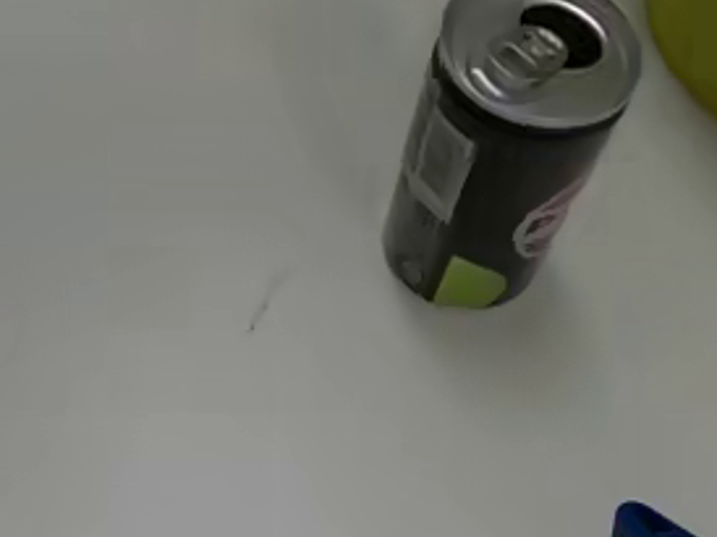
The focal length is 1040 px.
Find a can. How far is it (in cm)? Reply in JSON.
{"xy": [514, 103], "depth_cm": 25.2}
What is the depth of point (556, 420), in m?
0.316
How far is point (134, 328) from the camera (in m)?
0.322
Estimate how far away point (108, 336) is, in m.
0.320
